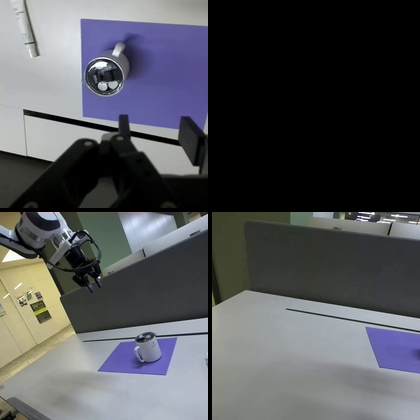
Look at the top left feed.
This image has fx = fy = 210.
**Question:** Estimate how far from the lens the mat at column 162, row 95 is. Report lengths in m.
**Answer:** About 0.525 m

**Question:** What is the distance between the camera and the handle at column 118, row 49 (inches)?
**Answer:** About 16.8 in

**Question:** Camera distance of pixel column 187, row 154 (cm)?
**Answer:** About 14.8 cm

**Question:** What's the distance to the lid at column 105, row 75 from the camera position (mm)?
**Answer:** About 439 mm

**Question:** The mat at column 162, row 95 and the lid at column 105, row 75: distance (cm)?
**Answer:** About 17.1 cm

